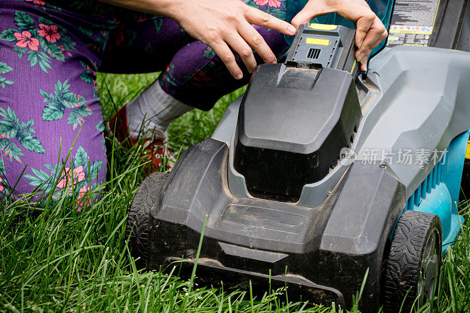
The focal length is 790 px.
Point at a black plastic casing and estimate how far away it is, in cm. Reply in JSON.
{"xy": [277, 232], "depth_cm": 103.3}
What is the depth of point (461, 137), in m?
1.30
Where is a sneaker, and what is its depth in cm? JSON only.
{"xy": [150, 143], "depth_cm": 147.1}
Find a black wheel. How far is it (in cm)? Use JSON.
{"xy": [413, 262], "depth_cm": 99.7}
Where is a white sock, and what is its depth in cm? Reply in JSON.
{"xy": [153, 112], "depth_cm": 150.0}
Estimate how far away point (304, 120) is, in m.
1.07
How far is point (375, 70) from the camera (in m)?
1.23
